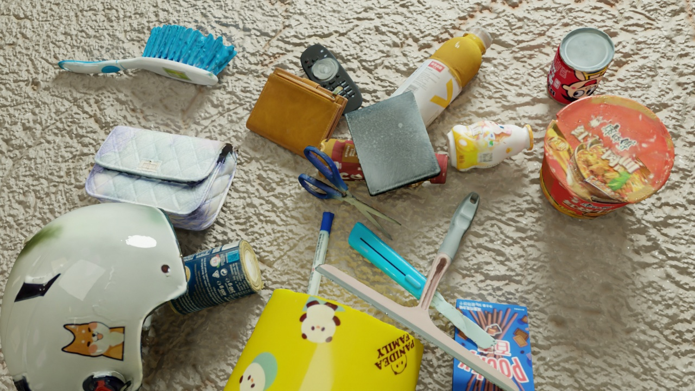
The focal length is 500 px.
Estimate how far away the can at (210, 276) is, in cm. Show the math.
Opposite edges: (169, 302), (261, 274)
True span ~ 12.8 cm
Span in the image = sqrt((261 - 169)**2 + (302 - 274)**2) = 96 px
Distance from the camera = focal length * true span / span in the image = 500 * 12.8 / 96 = 66.7 cm
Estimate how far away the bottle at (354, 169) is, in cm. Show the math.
Opposite edges: (320, 150), (447, 162)
True span ~ 17.7 cm
Span in the image = sqrt((447 - 320)**2 + (162 - 150)**2) = 128 px
Distance from the camera = focal length * true span / span in the image = 500 * 17.7 / 128 = 69.1 cm
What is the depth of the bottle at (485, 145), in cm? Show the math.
Opposite edges: (448, 151), (533, 137)
True span ~ 11.5 cm
Span in the image = sqrt((533 - 448)**2 + (151 - 137)**2) = 86 px
Distance from the camera = focal length * true span / span in the image = 500 * 11.5 / 86 = 66.9 cm
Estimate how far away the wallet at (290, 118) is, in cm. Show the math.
Opposite edges: (260, 94), (333, 132)
True span ~ 12.2 cm
Span in the image = sqrt((333 - 260)**2 + (132 - 94)**2) = 82 px
Distance from the camera = focal length * true span / span in the image = 500 * 12.2 / 82 = 74.4 cm
